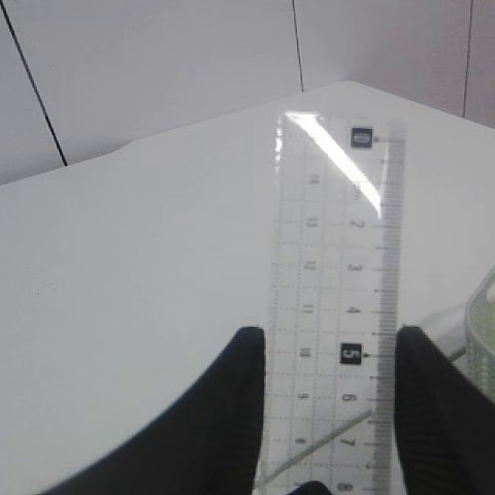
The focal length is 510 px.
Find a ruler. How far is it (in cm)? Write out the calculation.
Position in the image: (332, 327)
Edge pixels: (271, 302), (396, 310)
Apparent size = √((396 − 271)² + (310 − 302)²) = 125 px
Real size ≈ 2.9 cm
Distance = focal length × real size / apparent size = 510 × 2.9 / 125 = 11.8 cm
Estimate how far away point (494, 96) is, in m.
1.17
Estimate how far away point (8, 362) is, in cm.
40.2
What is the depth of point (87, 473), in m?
0.07
